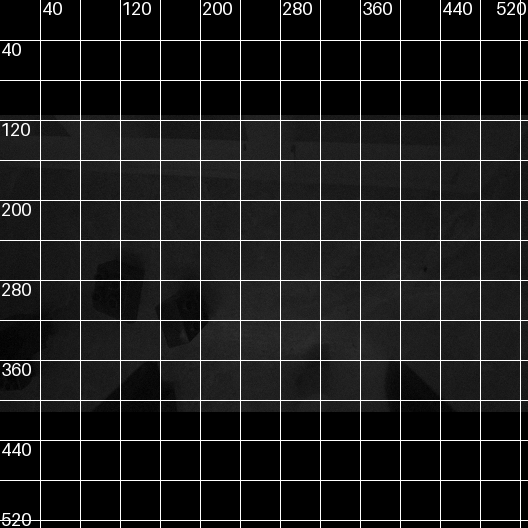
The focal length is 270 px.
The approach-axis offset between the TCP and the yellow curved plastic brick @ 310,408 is 4.8 cm.
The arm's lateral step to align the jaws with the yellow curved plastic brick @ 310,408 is 2.5 cm to the right.
